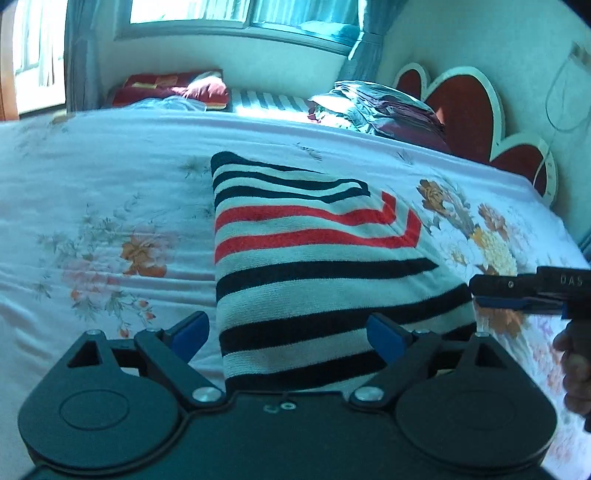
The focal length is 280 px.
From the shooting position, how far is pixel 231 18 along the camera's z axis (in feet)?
4.349

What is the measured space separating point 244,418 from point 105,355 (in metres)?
0.053

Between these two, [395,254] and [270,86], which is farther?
[270,86]

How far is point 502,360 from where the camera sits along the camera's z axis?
66mm

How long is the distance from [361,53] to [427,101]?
568 mm

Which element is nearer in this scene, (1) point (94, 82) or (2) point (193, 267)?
(2) point (193, 267)

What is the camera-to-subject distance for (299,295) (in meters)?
0.195

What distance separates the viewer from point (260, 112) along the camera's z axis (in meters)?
1.330

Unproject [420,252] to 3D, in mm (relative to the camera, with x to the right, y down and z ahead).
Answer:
(134, 1, 259)

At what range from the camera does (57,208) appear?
246 millimetres

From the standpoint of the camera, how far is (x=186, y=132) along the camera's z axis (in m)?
0.419

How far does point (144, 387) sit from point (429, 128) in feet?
4.287

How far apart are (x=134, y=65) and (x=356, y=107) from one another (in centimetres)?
145.5

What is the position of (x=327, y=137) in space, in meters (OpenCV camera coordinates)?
(0.076, -0.224, 0.509)

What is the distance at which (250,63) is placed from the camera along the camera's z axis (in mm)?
1511

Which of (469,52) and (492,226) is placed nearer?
(492,226)

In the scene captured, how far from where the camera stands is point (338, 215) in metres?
0.278

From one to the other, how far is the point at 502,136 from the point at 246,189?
1375 mm

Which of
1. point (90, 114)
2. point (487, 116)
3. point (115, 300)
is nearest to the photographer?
point (115, 300)

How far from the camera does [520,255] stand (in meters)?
0.403

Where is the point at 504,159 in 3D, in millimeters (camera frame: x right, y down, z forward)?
(1025, -435, 964)

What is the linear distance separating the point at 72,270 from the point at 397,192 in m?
0.466

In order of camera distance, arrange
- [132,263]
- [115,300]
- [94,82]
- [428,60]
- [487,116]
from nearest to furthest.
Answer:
1. [115,300]
2. [132,263]
3. [487,116]
4. [94,82]
5. [428,60]
